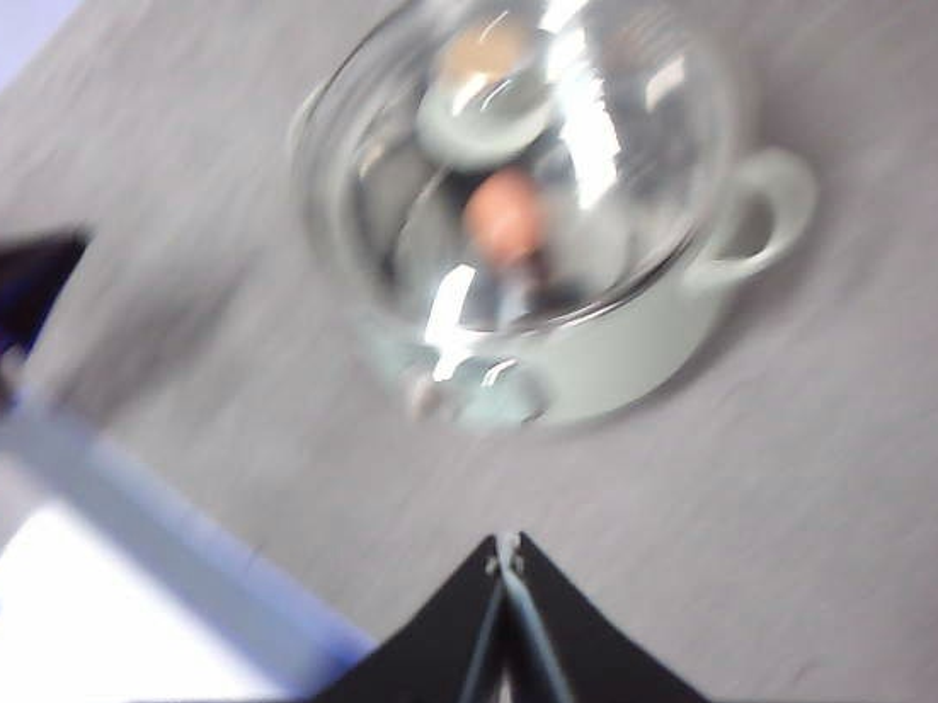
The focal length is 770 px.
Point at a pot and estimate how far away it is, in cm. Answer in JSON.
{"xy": [630, 366], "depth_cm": 42.0}
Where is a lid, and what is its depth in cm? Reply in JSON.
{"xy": [611, 155], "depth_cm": 49.7}
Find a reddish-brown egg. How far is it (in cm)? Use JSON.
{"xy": [503, 217], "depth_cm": 44.7}
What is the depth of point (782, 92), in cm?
56.6
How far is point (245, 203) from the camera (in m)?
0.637
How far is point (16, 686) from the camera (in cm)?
50.8
